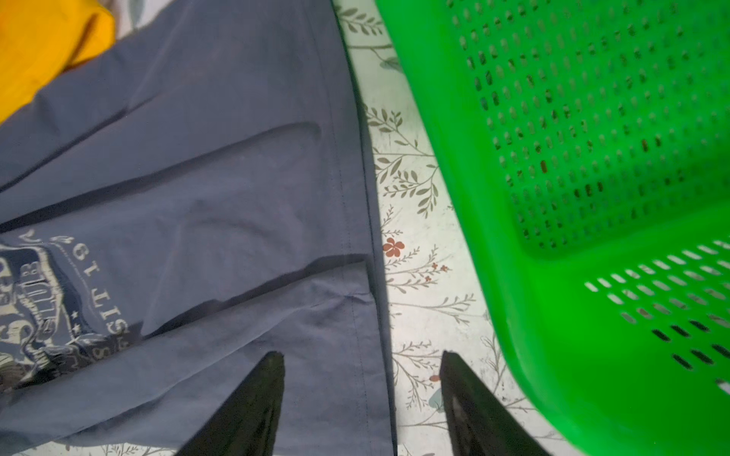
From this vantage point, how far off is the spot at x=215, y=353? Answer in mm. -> approx. 219 millimeters
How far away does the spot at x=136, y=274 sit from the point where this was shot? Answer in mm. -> approx. 217 millimeters
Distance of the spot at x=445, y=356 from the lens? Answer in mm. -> approx. 93 millimeters
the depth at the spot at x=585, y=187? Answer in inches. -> approx. 6.1 inches
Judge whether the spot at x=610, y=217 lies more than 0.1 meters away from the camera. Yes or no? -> yes
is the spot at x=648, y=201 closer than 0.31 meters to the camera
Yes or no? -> yes
